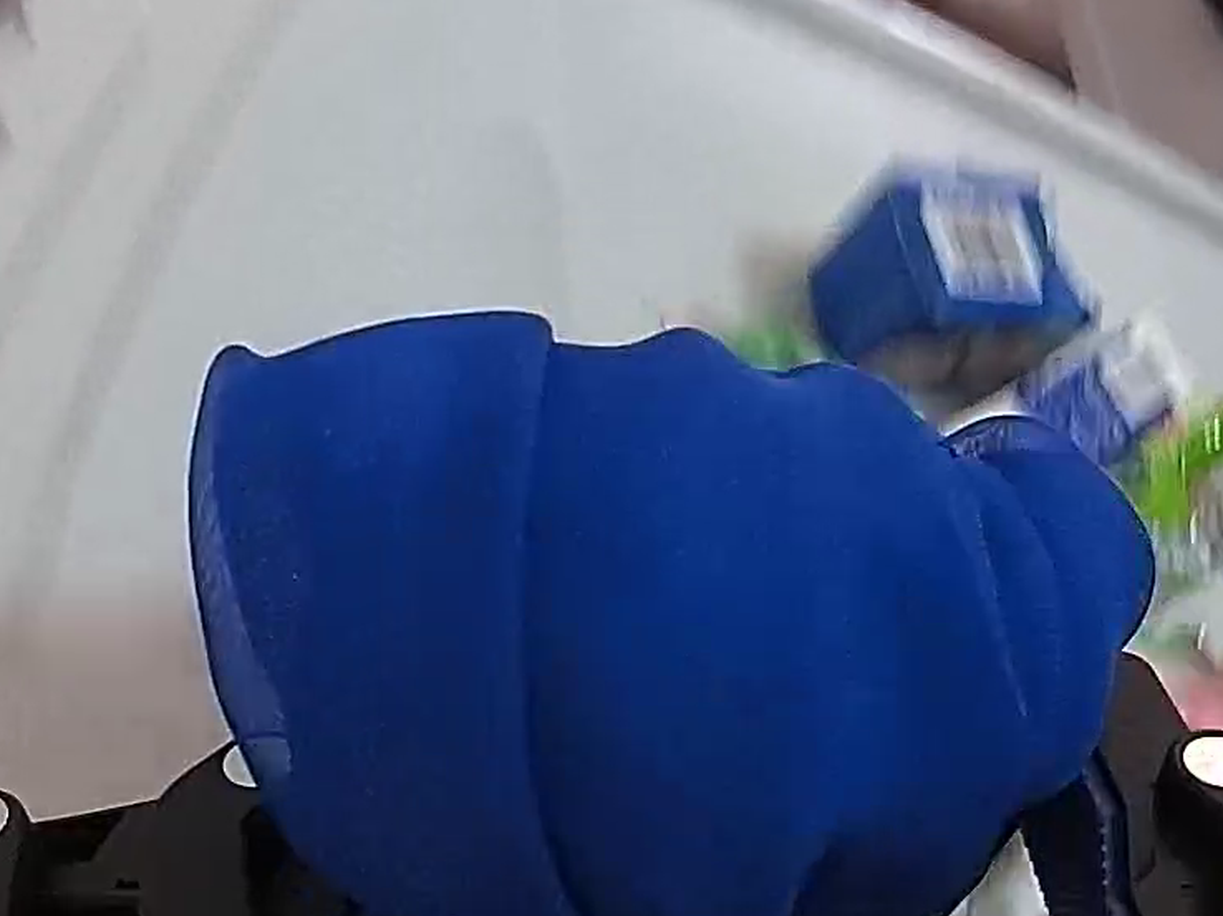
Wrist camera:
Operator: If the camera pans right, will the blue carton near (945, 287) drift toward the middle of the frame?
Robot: yes
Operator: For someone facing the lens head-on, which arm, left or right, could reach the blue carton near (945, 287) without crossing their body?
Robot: left
